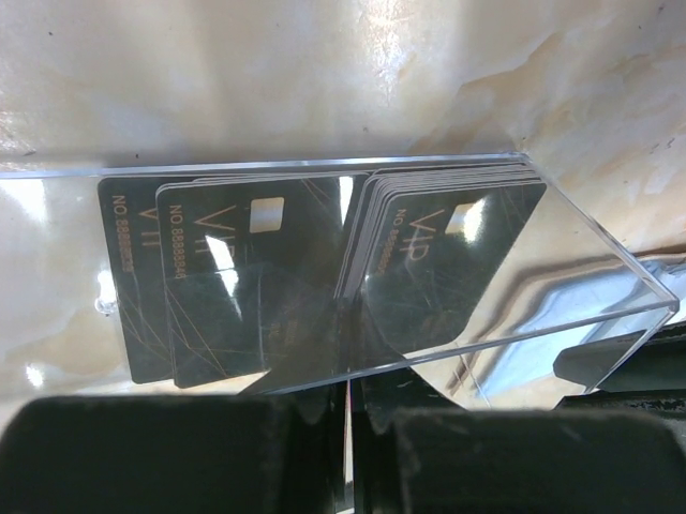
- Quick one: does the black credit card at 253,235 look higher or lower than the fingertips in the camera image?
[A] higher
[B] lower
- A
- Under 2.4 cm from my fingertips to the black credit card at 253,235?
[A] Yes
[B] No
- B
